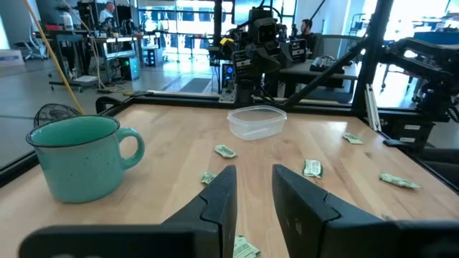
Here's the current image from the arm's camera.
<question>If the gripper's fingertips are the origin and the axes are the camera's (x forward, y right, z up), what are the handle's coordinates in inches?</question>
<answer>(10.0, -7.0, 0.6)</answer>
<question>How far and in which direction is the mug from the gripper's fingertips? Give it as x, y, z in inches using camera axes x forward, y right, z up.</question>
<answer>(7.5, -8.6, -1.5)</answer>
